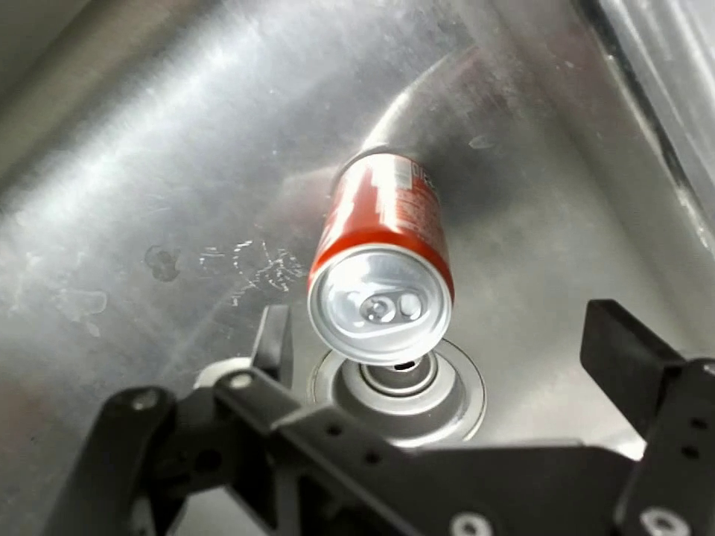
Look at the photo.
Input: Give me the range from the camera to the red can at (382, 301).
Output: 18.6 centimetres.
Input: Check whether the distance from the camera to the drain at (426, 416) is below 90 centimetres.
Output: Yep.
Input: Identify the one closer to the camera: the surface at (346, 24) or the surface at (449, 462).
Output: The surface at (449, 462).
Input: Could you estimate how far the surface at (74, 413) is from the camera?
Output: 33.9 centimetres.
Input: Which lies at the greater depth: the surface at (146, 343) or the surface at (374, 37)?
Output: The surface at (146, 343).
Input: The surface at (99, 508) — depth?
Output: 8.1 centimetres.
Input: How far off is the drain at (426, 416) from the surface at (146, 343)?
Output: 19.1 centimetres.
